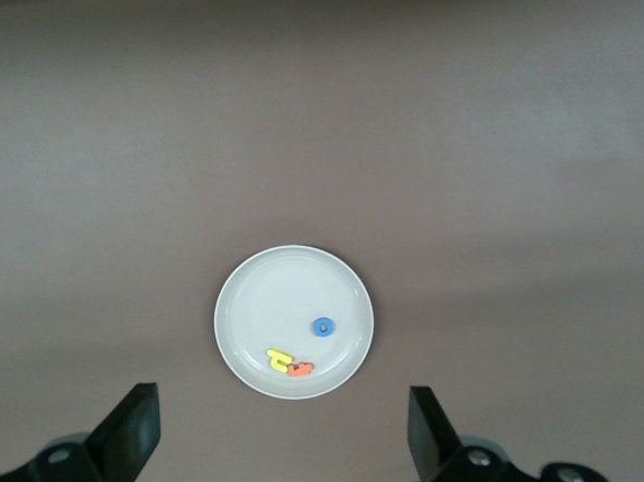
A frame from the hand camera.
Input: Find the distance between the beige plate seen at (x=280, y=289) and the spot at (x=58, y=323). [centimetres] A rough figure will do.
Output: 29 centimetres
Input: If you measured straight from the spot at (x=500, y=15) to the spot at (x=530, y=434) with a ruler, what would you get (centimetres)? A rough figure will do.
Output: 54 centimetres
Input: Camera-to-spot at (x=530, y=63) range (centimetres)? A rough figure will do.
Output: 52 centimetres
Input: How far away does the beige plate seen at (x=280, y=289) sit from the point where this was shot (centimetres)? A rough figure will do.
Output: 54 centimetres
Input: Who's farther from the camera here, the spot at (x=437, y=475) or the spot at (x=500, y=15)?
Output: the spot at (x=500, y=15)
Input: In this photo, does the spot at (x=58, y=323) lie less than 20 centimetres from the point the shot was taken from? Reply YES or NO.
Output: NO
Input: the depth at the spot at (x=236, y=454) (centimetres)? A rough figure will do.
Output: 57 centimetres
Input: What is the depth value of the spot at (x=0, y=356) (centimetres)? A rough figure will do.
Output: 55 centimetres
